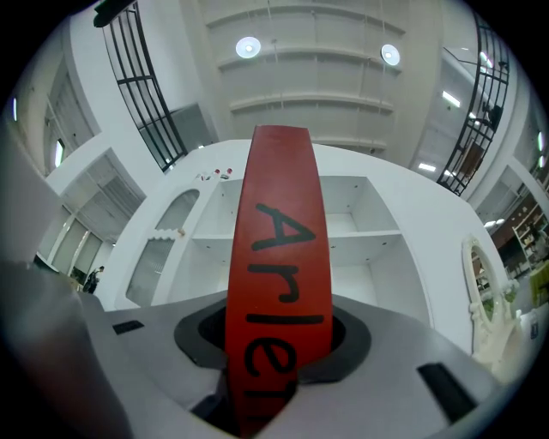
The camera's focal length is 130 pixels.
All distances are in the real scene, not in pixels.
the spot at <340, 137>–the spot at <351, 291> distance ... 16.7 ft
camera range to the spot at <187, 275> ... 1.2 ft
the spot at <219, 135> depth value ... 9.9 ft
